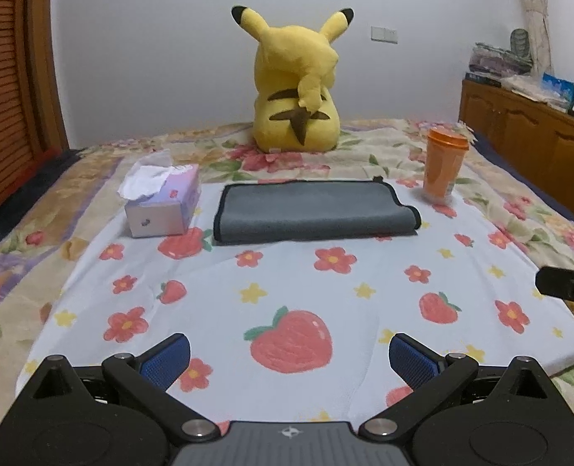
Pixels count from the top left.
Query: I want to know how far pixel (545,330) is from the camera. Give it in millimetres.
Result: 266
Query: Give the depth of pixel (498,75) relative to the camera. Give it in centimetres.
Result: 136
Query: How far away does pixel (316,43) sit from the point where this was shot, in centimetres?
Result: 66
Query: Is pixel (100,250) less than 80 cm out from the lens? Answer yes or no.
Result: Yes
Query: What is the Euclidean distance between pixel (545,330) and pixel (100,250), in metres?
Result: 0.62
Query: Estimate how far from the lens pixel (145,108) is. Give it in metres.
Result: 1.58
